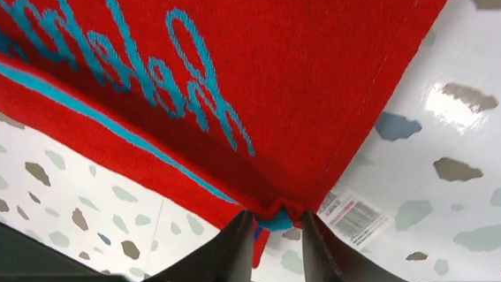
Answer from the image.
With respect to the fingers, the white barcode tag @ (x=352, y=217) is located on the right.
Looking down the gripper's axis, the fingertips are behind the white barcode tag @ (x=352, y=217) by 0.5 inches.
